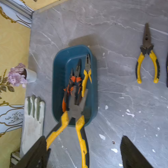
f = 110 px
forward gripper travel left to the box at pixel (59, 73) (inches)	13.3
